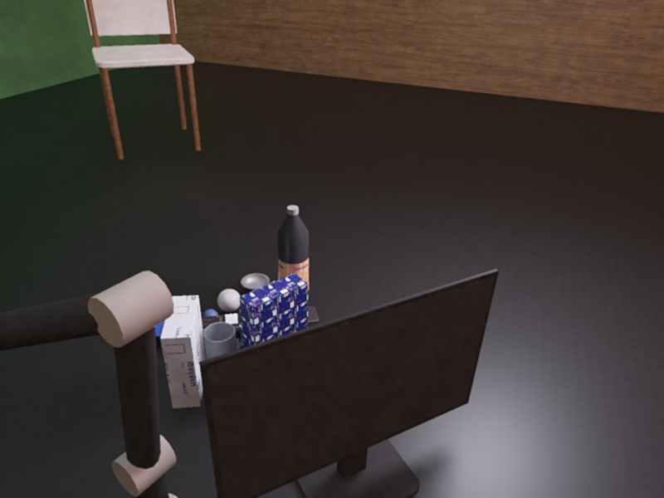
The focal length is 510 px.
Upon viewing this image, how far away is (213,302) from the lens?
1538mm

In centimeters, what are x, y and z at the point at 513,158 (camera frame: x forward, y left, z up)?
(270.8, -95.9, 48.1)

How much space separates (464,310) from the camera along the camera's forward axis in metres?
0.940

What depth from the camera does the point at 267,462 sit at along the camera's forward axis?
872mm

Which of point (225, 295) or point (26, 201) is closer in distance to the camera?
point (225, 295)

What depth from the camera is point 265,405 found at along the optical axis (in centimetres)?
80.3

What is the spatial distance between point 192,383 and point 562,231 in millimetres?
1531

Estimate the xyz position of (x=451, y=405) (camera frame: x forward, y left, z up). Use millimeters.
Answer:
(1077, -250, -329)

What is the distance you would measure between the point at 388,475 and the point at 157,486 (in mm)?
448

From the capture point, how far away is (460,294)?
912mm

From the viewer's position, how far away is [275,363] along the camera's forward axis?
771 millimetres

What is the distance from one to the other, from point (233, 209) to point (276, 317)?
0.942 metres

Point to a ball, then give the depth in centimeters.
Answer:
(228, 300), 146.0 centimeters

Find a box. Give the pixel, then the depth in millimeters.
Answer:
(184, 352), 1104 millimeters

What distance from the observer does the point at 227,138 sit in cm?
285.0

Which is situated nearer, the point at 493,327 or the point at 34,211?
the point at 493,327

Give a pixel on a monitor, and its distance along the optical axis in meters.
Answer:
(344, 395), 0.887 meters

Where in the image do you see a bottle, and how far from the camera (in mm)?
(293, 246), 1416 mm

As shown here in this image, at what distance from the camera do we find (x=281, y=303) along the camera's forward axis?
1.232 metres

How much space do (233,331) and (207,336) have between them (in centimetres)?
6.6

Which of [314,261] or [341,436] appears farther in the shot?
[314,261]
